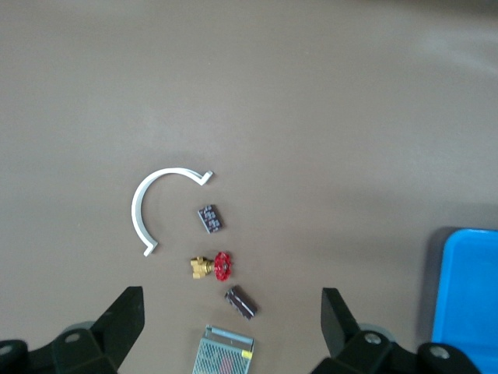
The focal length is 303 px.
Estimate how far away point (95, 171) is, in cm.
58.3
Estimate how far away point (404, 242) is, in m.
0.546
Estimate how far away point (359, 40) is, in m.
0.524
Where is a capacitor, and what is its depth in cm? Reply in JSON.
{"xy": [242, 302], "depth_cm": 55.7}
